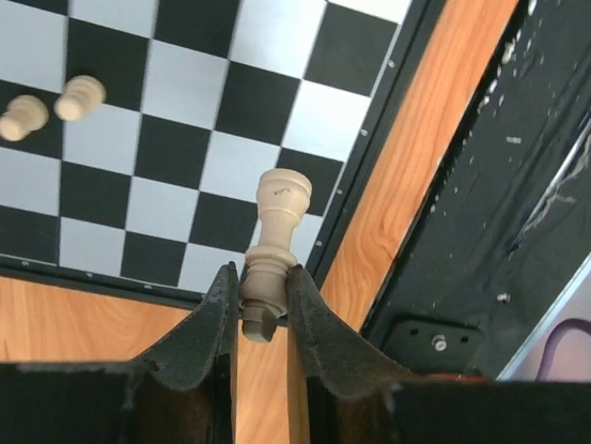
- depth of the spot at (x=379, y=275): 12.5 in
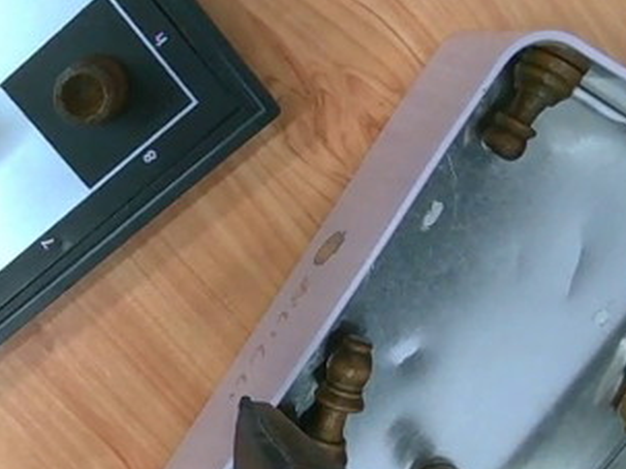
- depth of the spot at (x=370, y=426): 10.8 in
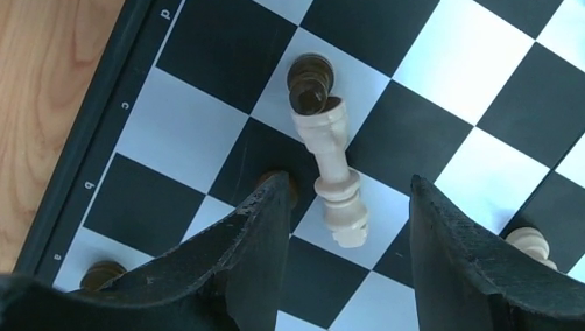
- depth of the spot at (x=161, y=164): 7.4 in
